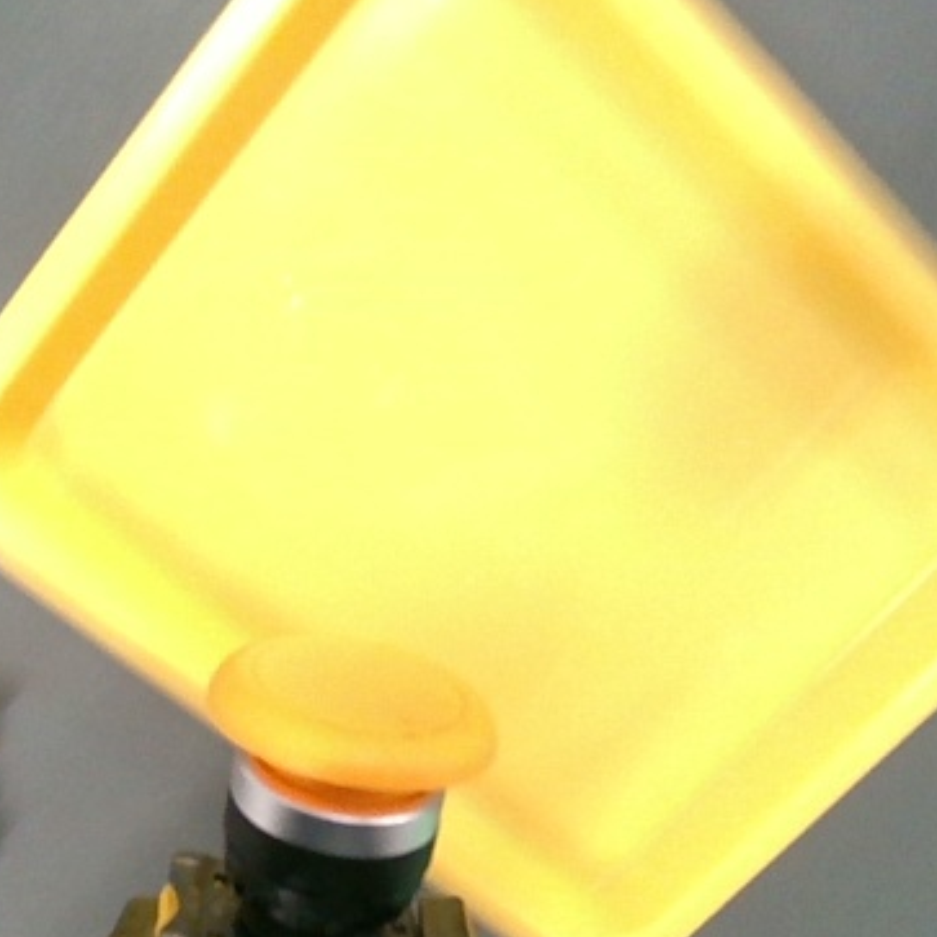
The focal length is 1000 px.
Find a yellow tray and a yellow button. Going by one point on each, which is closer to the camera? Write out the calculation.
Yellow tray: at (478, 329), depth ≈ 33.9 cm
Yellow button: at (342, 713), depth ≈ 13.1 cm
Depths: 13.1 < 33.9
Closer to the camera: yellow button
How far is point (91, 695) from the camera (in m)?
0.380
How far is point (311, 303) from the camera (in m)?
0.334
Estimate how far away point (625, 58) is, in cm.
30.5
